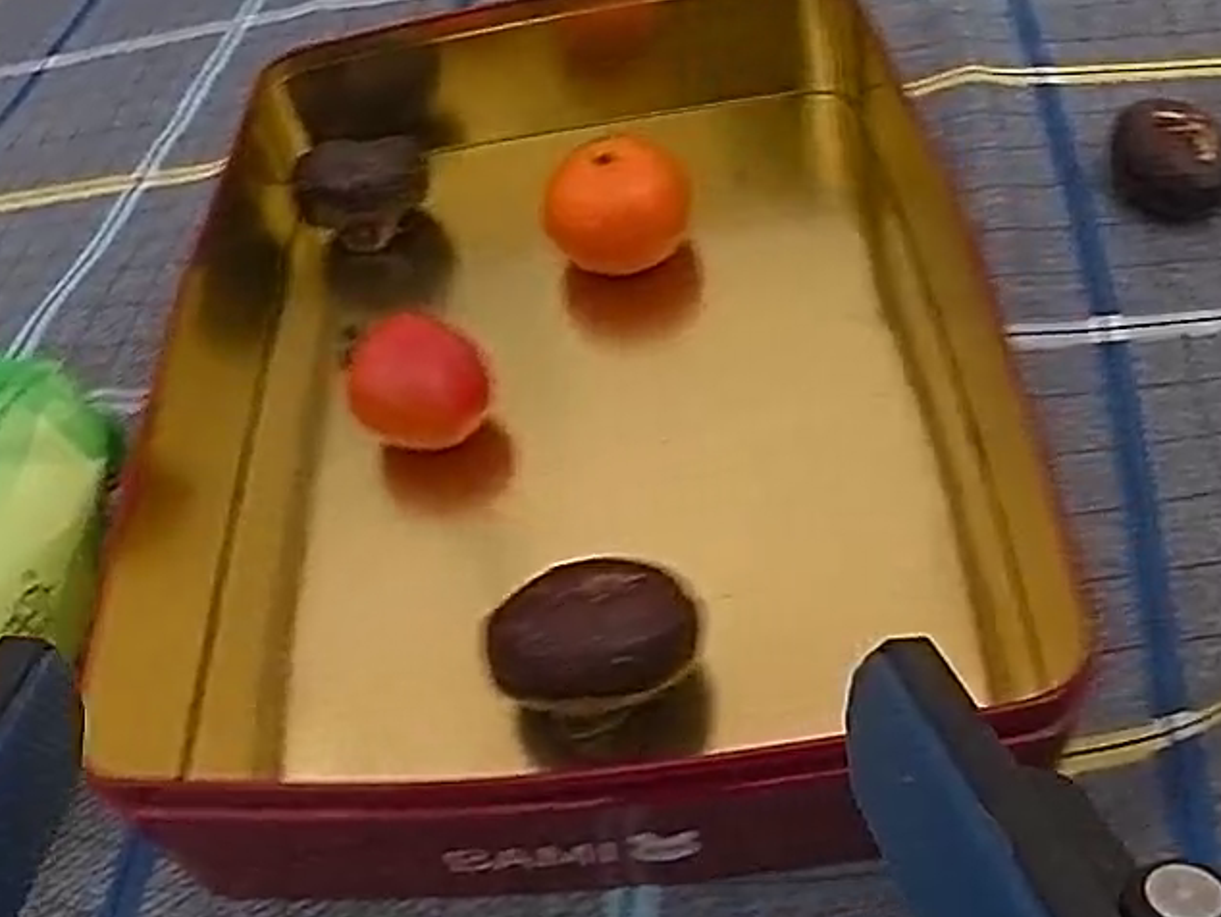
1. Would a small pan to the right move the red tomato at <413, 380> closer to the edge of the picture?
yes
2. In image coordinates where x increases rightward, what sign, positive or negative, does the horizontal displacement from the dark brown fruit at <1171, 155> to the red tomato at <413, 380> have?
negative
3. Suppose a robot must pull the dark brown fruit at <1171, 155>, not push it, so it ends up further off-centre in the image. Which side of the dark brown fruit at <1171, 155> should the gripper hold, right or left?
right
